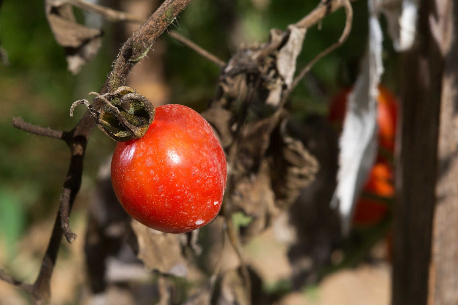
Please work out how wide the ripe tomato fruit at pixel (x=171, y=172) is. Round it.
3 cm.

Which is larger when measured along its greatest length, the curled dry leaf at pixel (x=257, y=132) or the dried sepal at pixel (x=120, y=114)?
The curled dry leaf.

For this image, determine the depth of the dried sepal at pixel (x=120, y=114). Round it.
16 cm.

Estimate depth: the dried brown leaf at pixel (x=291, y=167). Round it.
23 cm.

